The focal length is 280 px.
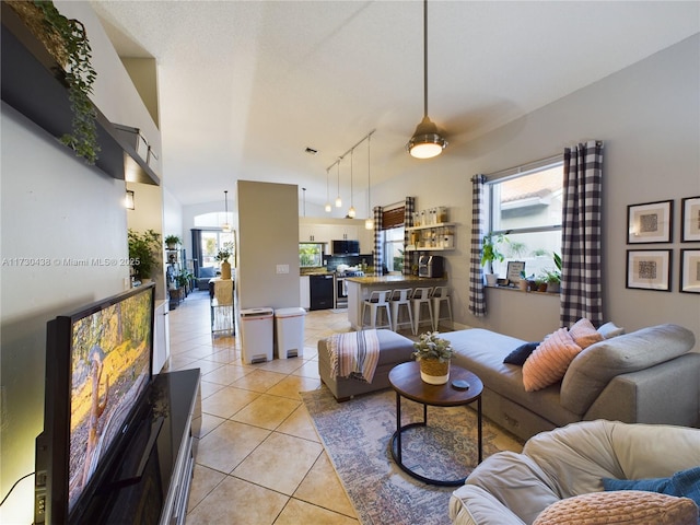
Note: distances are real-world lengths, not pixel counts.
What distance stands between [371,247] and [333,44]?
17.5 feet

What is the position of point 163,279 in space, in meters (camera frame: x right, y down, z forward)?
(-2.30, 0.21, 3.40)

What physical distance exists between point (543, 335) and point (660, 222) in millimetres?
1639

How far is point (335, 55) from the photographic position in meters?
2.63

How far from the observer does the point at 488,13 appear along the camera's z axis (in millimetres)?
2160

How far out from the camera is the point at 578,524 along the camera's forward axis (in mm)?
704

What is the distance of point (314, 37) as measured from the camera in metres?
2.43

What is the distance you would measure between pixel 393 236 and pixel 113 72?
551 cm

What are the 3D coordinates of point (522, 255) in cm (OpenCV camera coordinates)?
(243, -10, 389)

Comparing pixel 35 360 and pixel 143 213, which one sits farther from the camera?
pixel 143 213

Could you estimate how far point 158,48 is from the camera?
2.53m

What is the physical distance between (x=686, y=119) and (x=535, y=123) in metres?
1.33

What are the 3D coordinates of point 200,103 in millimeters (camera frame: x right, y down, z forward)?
(-1876, -2000, 3471)

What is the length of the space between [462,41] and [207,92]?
2.78m

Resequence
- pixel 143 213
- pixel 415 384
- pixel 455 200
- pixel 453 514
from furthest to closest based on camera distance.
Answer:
pixel 455 200, pixel 143 213, pixel 415 384, pixel 453 514

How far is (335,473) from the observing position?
1.73m

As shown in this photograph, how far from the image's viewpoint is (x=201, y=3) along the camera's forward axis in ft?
6.87

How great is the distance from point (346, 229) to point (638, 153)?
572 cm

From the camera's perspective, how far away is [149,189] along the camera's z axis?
3240 mm

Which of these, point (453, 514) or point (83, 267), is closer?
point (453, 514)

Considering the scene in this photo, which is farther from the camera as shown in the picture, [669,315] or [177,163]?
[177,163]

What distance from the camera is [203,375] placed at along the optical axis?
312cm

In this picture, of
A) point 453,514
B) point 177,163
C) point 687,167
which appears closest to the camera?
point 453,514
